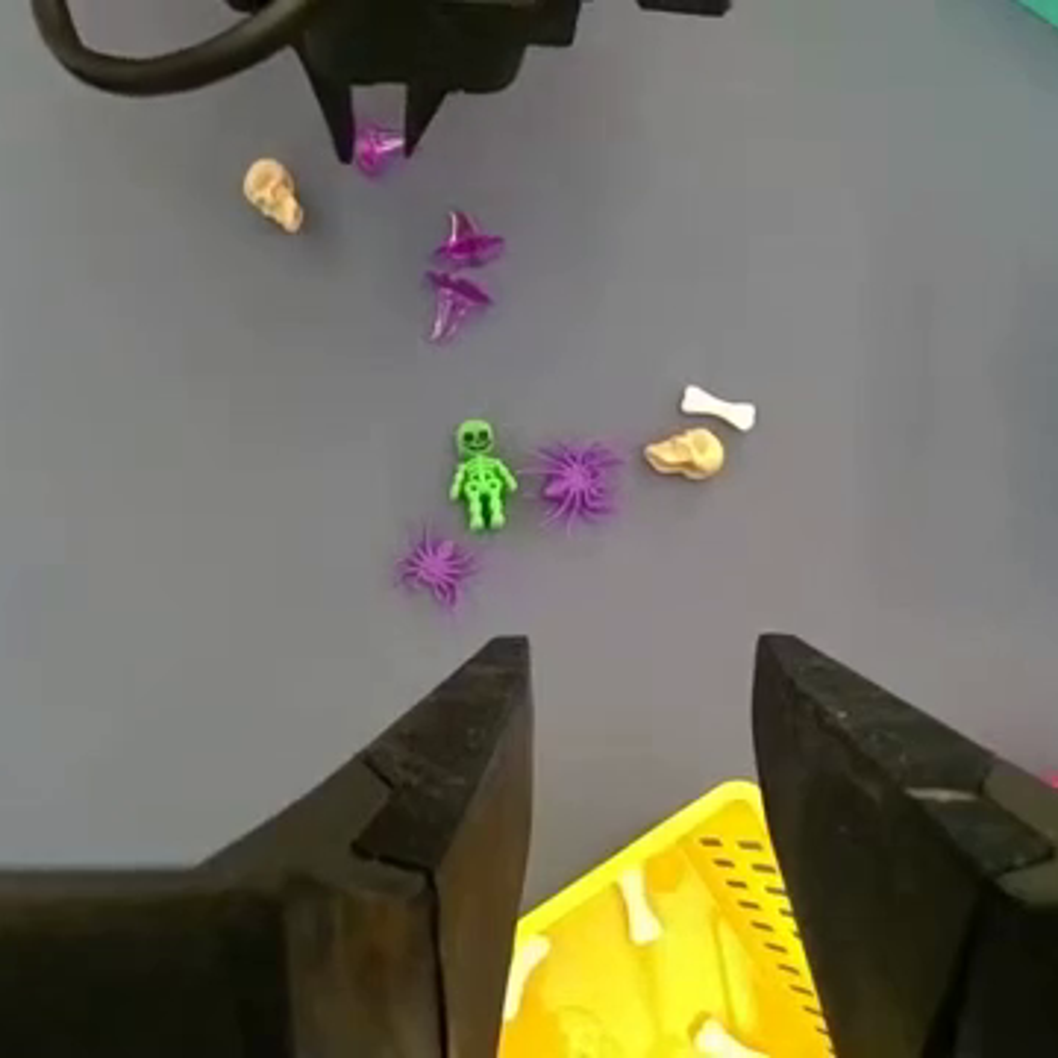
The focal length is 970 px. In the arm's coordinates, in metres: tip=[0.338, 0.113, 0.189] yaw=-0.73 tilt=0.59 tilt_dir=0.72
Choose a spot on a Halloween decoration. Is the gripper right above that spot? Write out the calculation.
Halloween decoration: pixel (474, 468)
Where the gripper would land: (548, 725)
Error right in the image ≈ -0.024 m
Error up in the image ≈ 0.078 m
Image right, in the arm's axes = (cos(yaw), sin(yaw)) = (cos(-0.73), sin(-0.73)) = (0.745, -0.667)
Image up, in the arm's axes = (-sin(yaw), cos(yaw)) = (0.667, 0.745)
Move = error right × image right + error up × image up = -0.024 × (0.745, -0.667) + 0.078 × (0.667, 0.745) = (0.034, 0.074) m
Goal = tip + move = (0.338, 0.113) + (0.034, 0.074) = (0.372, 0.187) m
Length of the move = √(0.034² + 0.074²) = 0.081 m
Lined up (within 0.02 m)? 0.081 ≥ 0.02, so no
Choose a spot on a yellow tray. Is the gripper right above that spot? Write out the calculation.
Yellow tray: pixel (683, 938)
Where the gripper would land: (548, 725)
Error right in the image ≈ 0.042 m
Error up in the image ≈ -0.063 m
Image right, in the arm's axes = (cos(yaw), sin(yaw)) = (cos(-0.73), sin(-0.73)) = (0.745, -0.667)
Image up, in the arm's axes = (-sin(yaw), cos(yaw)) = (0.667, 0.745)
Move = error right × image right + error up × image up = 0.042 × (0.745, -0.667) + (-0.063) × (0.667, 0.745) = (-0.011, -0.075) m
Goal = tip + move = (0.338, 0.113) + (-0.011, -0.075) = (0.327, 0.038) m
Length of the move = √((-0.011)² + (-0.075)²) = 0.076 m
Lined up (within 0.02 m)? 0.076 ≥ 0.02, so no
